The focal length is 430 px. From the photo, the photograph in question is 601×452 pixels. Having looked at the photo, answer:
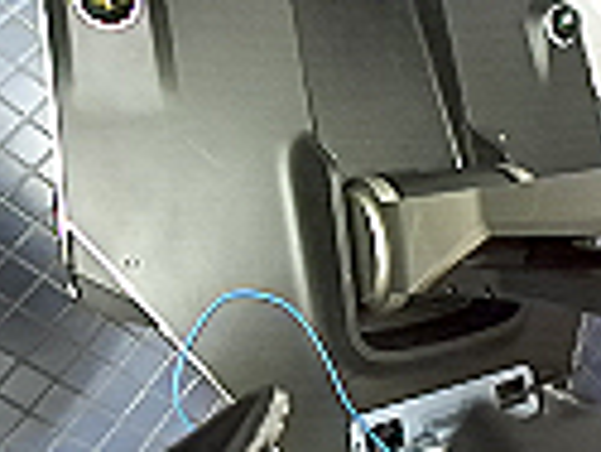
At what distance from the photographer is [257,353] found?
377 millimetres

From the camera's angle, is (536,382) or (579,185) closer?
(579,185)

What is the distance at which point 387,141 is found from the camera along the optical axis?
0.48 meters

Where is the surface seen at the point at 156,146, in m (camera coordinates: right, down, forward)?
(-0.124, -0.068, 0.386)

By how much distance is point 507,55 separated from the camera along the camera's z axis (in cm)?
50.7

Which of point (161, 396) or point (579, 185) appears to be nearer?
point (579, 185)

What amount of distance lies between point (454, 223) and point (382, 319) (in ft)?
0.64

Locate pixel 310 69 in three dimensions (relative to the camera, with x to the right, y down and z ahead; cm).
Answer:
(1.2, -17.1, 47.8)

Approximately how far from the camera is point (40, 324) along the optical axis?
24.17 inches

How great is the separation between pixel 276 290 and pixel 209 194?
0.342 ft

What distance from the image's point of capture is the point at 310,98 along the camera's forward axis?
1.410ft

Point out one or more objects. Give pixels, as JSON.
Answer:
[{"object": "blue cable", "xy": [319, 348]}]

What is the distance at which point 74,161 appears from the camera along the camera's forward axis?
0.37 meters

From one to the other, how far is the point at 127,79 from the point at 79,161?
0.08 meters

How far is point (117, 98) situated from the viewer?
0.39 meters

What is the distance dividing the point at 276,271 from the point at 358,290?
2.97 inches

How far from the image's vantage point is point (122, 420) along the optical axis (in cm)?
63.2

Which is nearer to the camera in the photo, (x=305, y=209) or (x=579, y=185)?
(x=579, y=185)
